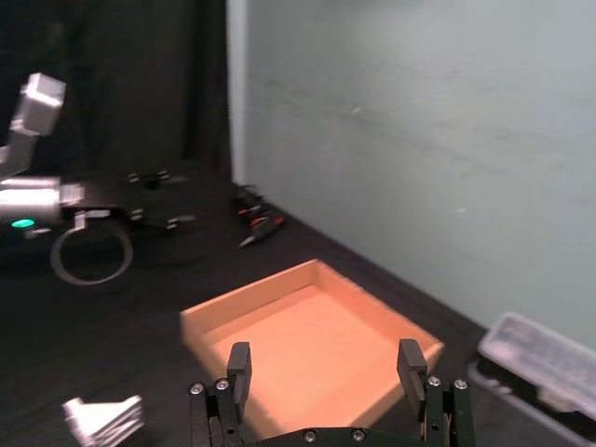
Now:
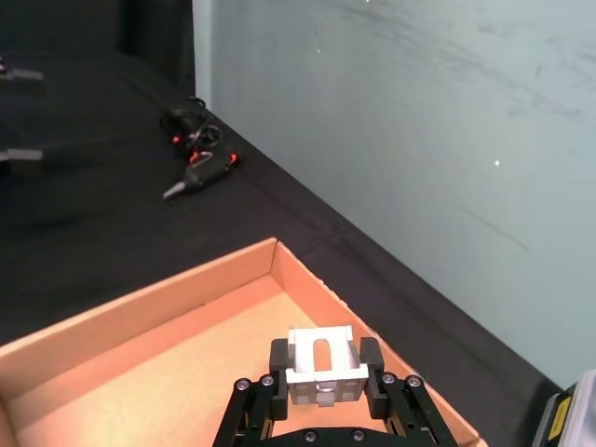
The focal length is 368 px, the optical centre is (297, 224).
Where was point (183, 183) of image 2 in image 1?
[252, 237]
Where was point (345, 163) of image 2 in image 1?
[354, 224]
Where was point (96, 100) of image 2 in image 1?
[182, 192]
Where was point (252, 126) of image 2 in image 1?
[279, 204]
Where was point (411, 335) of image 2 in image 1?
[404, 313]
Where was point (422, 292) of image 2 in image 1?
[410, 292]
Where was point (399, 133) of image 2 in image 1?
[392, 198]
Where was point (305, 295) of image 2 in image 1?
[336, 291]
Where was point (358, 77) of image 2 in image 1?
[357, 161]
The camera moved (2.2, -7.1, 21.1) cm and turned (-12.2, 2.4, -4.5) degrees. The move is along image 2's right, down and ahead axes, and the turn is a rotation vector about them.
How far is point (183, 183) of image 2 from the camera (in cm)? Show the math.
Same point in image 1: (252, 237)
Lens distortion: small
Without the rotation = (252, 237) rotated by (12.2, -2.4, 4.5) degrees = (238, 154)
Parallax in x = 238 − 183 = 55 px
Pixels from centre = 238 − 297 = -59 px
Depth = (focal length × move right − pixels from centre × move ahead) / parallax = (368 × 2.2 − (-59) × 21.1) / 55 = (809.6 − (-1244.9)) / 55 = 2054.5 / 55 = 37.4 cm
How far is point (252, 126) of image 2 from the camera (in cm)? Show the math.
Same point in image 1: (279, 204)
Lens distortion: small
Without the rotation = (279, 204) rotated by (12.2, -2.4, 4.5) degrees = (267, 121)
Parallax in x = 267 − 252 = 15 px
Pixels from centre = 267 − 297 = -30 px
Depth = (focal length × move right − pixels from centre × move ahead) / parallax = (368 × 2.2 − (-30) × 21.1) / 15 = (809.6 − (-633)) / 15 = 1442.6 / 15 = 96.2 cm
